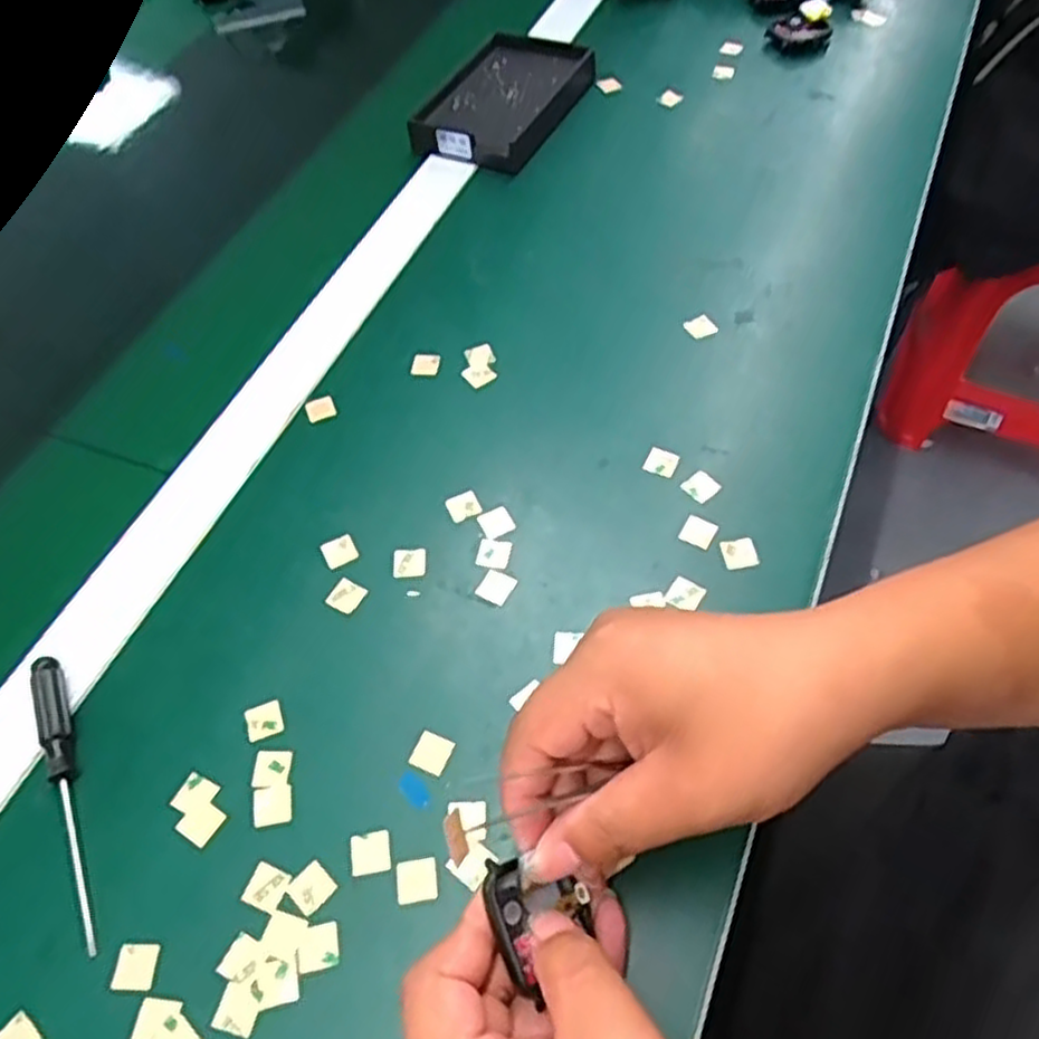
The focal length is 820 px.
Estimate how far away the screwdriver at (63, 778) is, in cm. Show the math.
Edge pixels: (45, 656), (91, 959)
True size across the view ≈ 13.1 cm
Size in the image = sqrt((91 - 45)^2 + (959 - 656)^2) = 306 px
Depth = focal length * true size / size in the image = 820 * 13.1 / 306 = 35.1 cm
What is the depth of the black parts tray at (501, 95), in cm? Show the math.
Edge pixels: (412, 150), (593, 53)
True size across the view ≈ 15.6 cm
Size in the image = sqrt((593 - 412)^2 + (150 - 53)^2) = 205 px
Depth = focal length * true size / size in the image = 820 * 15.6 / 205 = 62.4 cm
